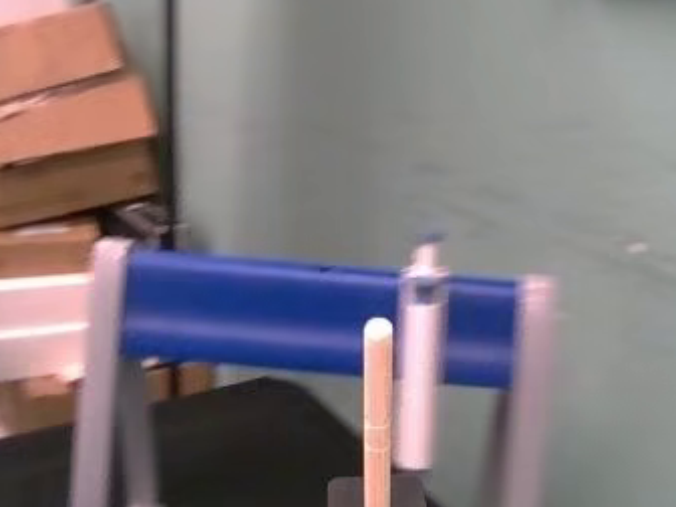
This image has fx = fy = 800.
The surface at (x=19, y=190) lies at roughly 174 centimetres from the camera.
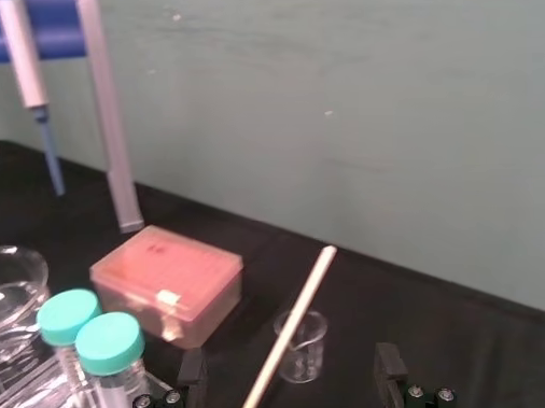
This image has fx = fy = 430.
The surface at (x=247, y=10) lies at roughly 73 centimetres from the camera.
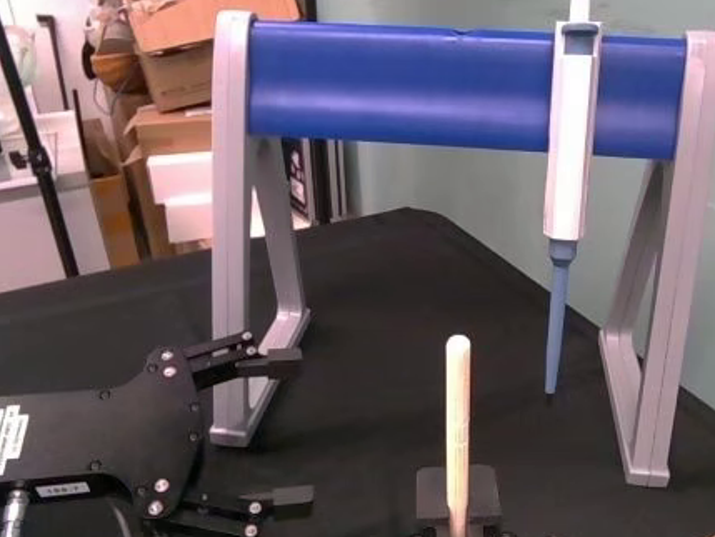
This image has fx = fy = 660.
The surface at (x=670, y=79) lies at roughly 36 centimetres from the camera.
